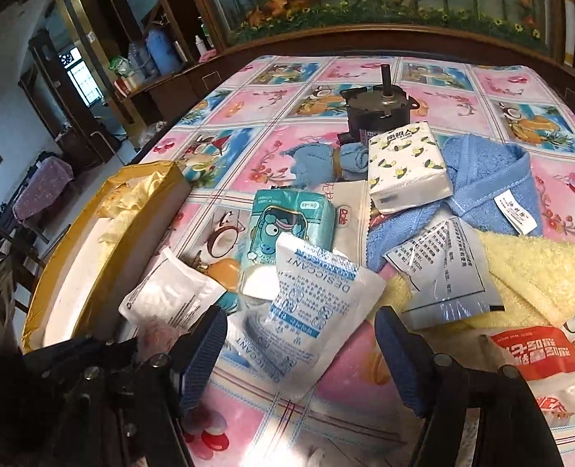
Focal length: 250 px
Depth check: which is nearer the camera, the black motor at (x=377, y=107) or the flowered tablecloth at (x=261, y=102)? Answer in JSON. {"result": "black motor"}
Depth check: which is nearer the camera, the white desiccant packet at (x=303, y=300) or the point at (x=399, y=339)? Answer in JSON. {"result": "point at (x=399, y=339)"}
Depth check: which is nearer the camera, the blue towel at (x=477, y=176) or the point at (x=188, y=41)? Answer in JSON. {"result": "blue towel at (x=477, y=176)"}
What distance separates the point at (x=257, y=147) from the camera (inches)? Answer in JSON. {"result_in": 11.9}
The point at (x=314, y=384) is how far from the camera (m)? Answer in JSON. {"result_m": 0.132}
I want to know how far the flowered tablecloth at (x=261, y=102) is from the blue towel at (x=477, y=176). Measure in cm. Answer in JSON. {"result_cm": 36.7}
